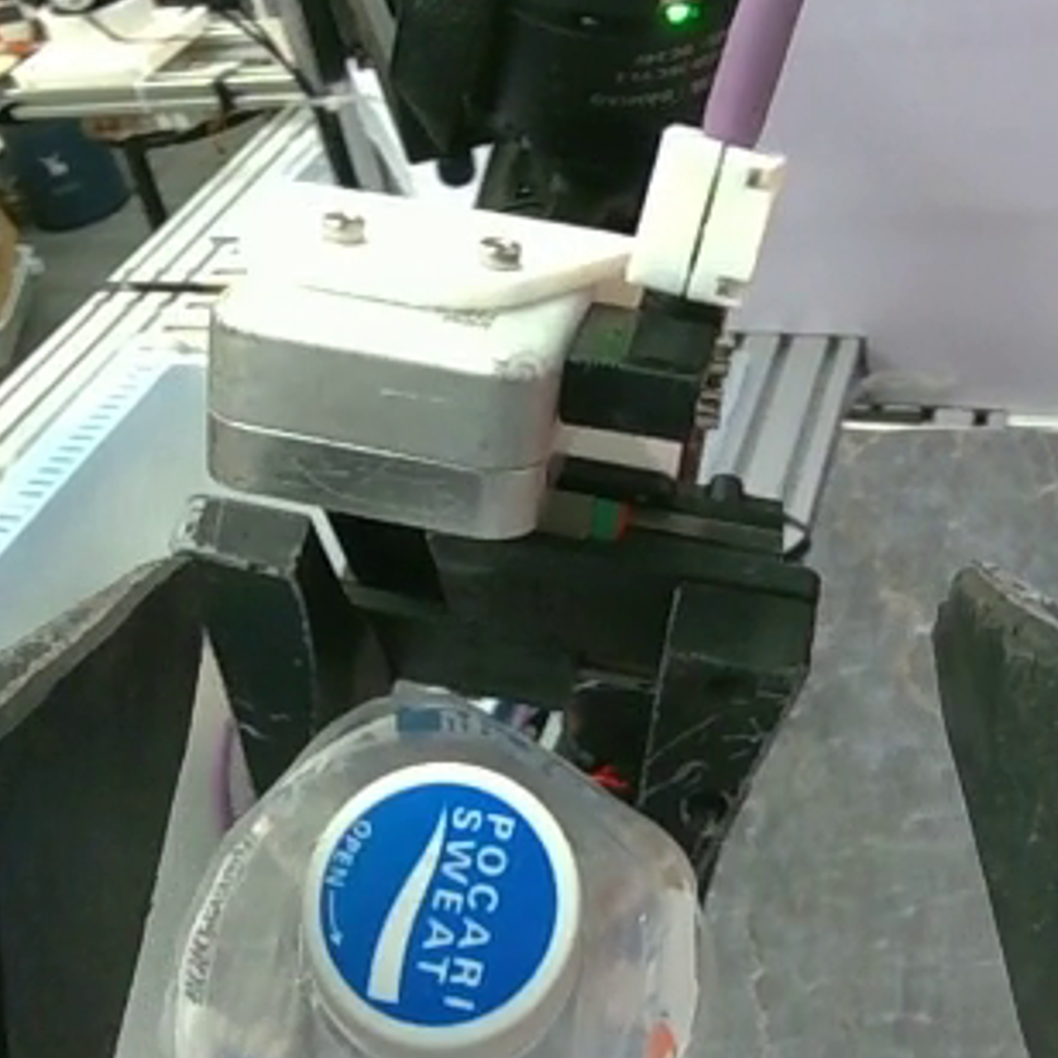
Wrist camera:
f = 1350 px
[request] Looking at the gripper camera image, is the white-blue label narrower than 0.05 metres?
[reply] Yes.
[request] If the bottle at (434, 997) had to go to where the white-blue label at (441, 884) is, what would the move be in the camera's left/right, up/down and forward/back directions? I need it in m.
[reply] Right: 0.000 metres / up: 0.011 metres / forward: 0.005 metres.
